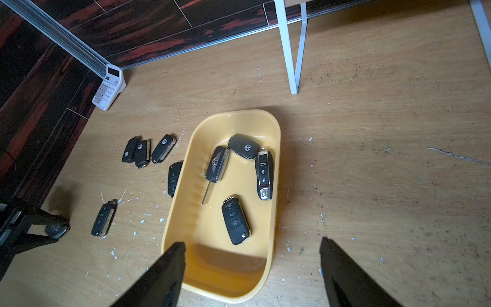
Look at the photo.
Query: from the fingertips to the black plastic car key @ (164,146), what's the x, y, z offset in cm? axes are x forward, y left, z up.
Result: (31.0, 19.9, 6.3)
